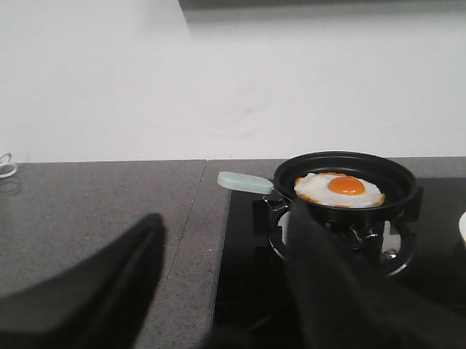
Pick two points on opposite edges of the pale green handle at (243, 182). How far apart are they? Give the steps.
Physical size ≈ 6.5 cm
Edges: (217, 179), (273, 186)
Size in the image = √((273 − 217)² + (186 − 179)²) = 56 px
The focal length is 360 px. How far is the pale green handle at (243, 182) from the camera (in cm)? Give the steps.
Distance from the camera = focal length × physical size / size in the image = 360 × 6.5 / 56 = 41.8 cm
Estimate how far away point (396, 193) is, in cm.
44.9
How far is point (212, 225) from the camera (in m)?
0.52
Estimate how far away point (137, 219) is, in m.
0.55
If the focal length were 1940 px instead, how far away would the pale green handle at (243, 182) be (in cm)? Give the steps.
Distance from the camera = focal length × physical size / size in the image = 1940 × 6.5 / 56 = 225.2 cm
